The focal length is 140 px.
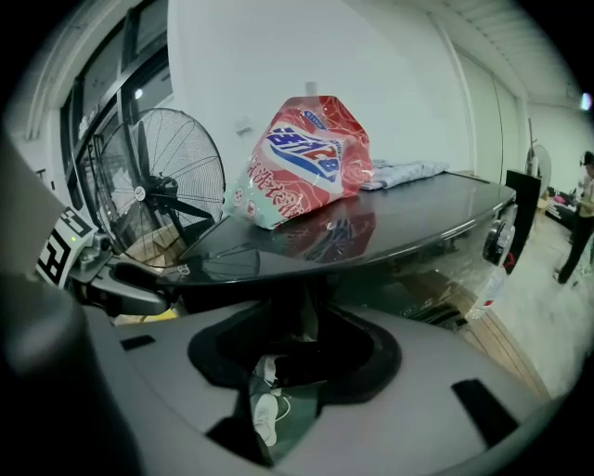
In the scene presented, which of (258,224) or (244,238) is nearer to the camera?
(244,238)

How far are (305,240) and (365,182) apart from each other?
7.32 inches

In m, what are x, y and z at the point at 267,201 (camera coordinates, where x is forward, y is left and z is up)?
(0.177, 0.037, 0.043)

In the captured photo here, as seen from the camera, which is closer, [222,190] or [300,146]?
[300,146]

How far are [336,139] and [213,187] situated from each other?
0.563m

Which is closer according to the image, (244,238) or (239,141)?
(244,238)

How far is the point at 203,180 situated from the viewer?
0.537 m

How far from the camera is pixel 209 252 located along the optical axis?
14.9 cm

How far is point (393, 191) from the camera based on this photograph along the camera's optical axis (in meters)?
0.198

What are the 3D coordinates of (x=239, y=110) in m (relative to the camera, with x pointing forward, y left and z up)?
(0.595, 0.315, 0.691)

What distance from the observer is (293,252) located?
118 mm

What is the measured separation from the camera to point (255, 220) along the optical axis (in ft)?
0.619

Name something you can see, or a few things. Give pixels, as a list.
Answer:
- dark block (298, 367)

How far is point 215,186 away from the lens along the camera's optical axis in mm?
551

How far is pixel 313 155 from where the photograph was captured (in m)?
0.179

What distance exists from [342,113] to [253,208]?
21.9cm

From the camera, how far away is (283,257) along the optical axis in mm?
115

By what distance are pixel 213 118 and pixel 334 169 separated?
0.874 m
